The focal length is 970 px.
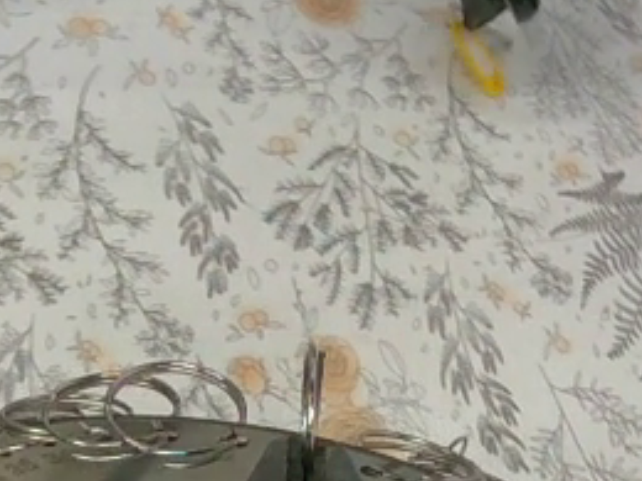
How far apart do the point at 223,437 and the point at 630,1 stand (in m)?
0.55

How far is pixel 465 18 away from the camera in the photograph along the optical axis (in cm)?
51.7

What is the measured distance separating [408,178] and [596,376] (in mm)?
137

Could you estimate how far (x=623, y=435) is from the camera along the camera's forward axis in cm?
46.3

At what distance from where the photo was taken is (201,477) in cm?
14.6

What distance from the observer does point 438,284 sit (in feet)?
1.56

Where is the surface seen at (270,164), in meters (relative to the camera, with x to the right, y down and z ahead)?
(-0.025, -0.037, 0.484)

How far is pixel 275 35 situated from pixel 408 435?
227 mm

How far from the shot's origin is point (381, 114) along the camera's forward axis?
519mm

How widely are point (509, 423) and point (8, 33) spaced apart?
306 mm

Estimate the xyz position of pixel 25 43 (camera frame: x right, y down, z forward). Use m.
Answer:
(-0.144, -0.095, 0.480)

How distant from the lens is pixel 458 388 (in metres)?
0.45

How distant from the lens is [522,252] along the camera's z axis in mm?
499

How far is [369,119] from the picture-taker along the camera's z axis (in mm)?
515

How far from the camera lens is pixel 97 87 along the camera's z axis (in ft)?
1.57

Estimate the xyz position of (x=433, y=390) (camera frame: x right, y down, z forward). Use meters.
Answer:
(0.052, 0.070, 0.446)

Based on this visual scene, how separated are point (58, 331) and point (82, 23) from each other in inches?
6.67
